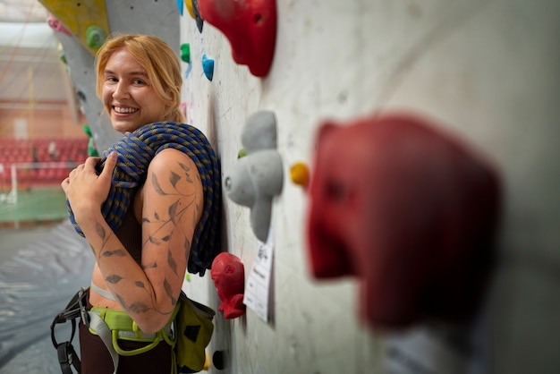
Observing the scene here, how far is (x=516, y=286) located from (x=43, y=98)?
33.4 feet

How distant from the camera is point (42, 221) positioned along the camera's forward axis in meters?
5.28

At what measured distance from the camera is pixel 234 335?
0.99 metres

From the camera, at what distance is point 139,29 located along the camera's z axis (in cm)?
202

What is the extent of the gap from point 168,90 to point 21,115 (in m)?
9.00

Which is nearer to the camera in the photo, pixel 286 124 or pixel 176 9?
pixel 286 124

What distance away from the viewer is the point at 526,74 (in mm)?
261

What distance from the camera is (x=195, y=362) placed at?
109 centimetres

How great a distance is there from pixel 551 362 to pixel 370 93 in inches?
9.2

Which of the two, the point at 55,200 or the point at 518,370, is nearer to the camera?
the point at 518,370

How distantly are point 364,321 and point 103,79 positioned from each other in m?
1.13

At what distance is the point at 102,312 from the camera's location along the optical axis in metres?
0.99

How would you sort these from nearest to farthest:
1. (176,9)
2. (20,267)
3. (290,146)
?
(290,146) → (176,9) → (20,267)

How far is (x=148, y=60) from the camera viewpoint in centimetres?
107

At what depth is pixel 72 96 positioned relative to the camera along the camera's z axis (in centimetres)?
836

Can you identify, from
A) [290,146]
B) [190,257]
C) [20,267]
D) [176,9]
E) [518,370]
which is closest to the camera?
[518,370]

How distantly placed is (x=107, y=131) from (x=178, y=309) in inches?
56.3

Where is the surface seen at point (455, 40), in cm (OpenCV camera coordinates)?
(12, -10, 30)

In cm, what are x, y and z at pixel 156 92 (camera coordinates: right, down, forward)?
(-31, -23, 110)

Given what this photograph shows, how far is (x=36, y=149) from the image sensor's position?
27.2 ft

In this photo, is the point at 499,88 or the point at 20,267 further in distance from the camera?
the point at 20,267

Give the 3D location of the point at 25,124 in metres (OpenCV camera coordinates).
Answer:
(-5.05, -1.23, 8.81)

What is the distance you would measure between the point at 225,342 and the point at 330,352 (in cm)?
69
